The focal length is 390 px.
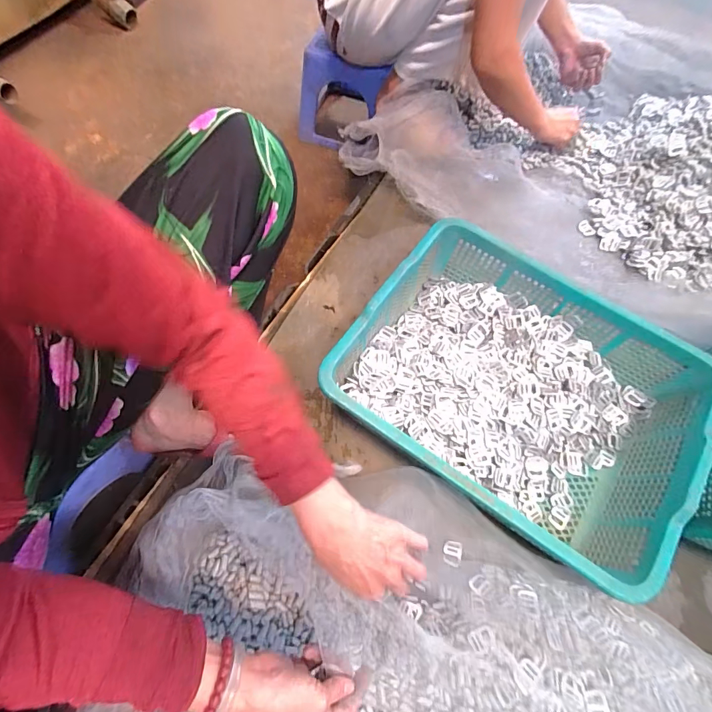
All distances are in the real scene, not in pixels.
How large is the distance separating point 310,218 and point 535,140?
546mm

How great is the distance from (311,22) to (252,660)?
73.14 inches

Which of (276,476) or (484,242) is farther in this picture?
(484,242)

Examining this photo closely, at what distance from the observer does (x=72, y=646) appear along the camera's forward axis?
26.3cm

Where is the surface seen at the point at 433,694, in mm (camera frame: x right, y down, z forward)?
(91, 405, 435)

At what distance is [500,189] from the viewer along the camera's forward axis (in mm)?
880

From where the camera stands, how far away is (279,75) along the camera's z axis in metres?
1.18

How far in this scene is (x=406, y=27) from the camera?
2.567ft

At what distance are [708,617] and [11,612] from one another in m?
0.82

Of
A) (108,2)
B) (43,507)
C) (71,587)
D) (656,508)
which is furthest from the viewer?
(108,2)

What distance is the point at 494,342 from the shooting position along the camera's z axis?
65.2cm

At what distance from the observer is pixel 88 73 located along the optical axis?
1.16 meters

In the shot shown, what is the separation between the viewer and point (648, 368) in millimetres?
647

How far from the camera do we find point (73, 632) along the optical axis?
0.27m

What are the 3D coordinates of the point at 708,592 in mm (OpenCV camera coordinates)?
(509, 345, 565)

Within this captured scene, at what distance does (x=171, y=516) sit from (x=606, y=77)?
4.765 feet

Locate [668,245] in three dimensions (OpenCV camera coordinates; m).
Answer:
(0.619, -0.215, 0.829)

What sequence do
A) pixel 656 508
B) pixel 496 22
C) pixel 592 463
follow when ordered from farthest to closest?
pixel 496 22 → pixel 592 463 → pixel 656 508

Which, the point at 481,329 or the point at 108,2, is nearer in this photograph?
the point at 481,329

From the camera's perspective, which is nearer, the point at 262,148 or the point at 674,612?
the point at 262,148

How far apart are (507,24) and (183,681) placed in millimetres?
967

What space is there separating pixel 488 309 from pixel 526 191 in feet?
1.21

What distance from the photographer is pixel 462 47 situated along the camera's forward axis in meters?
0.79
